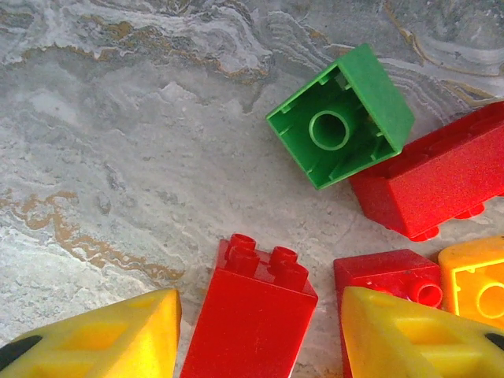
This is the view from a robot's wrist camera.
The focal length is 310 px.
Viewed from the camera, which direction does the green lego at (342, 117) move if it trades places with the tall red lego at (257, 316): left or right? left
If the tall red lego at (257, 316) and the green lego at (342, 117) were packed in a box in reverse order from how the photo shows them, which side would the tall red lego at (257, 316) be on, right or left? right
